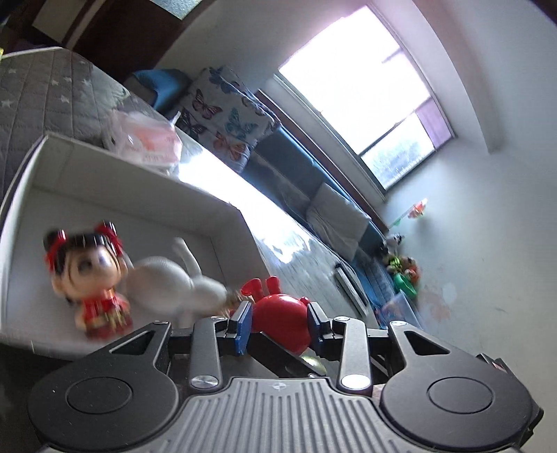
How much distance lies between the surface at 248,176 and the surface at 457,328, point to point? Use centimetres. Roughly 201 cm
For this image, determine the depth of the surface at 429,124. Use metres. Roughly 2.51 m
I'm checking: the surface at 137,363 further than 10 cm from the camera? No
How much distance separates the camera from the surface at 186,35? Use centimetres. Roughly 134 cm
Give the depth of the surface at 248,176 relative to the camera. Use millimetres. Roughly 1693 mm
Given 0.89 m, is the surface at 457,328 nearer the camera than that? No
